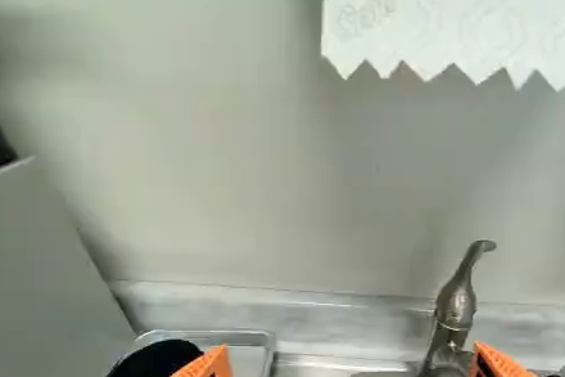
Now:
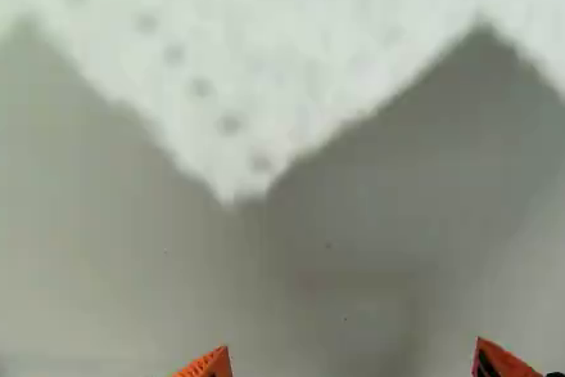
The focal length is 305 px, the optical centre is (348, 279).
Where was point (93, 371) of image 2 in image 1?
[205, 265]
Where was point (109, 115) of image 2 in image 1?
[255, 77]
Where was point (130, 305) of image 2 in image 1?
[242, 212]
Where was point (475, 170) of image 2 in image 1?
[479, 116]
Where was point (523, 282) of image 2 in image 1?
[510, 198]
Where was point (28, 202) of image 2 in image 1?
[190, 135]
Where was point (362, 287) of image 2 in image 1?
[400, 200]
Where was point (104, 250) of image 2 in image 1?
[233, 170]
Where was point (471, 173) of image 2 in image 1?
[476, 118]
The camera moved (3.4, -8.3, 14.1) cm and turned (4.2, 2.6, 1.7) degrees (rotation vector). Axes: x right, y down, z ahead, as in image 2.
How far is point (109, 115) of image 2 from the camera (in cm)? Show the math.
Match in image 1: (255, 77)
Lens distortion: small
Corrected for the turn = (255, 77) rotated by (-4.2, -2.6, -1.7) degrees = (239, 108)
Parallax in x = 239 - 109 = 130 px
Pixels from centre = 239 - 348 = -109 px
Depth = (focal length × move right - pixels from centre × move ahead) / parallax = (305 × 3.4 - (-109) × 14.1) / 130 = (1037 - (-1536.9)) / 130 = 2573.9 / 130 = 19.8 cm
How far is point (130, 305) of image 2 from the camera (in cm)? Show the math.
Match in image 1: (242, 212)
Lens distortion: small
Corrected for the turn = (242, 212) rotated by (-4.2, -2.6, -1.7) degrees = (226, 238)
Parallax in x = 226 - 130 = 96 px
Pixels from centre = 226 - 348 = -122 px
Depth = (focal length × move right - pixels from centre × move ahead) / parallax = (305 × 3.4 - (-122) × 14.1) / 96 = (1037 - (-1720.2)) / 96 = 2757.2 / 96 = 28.7 cm
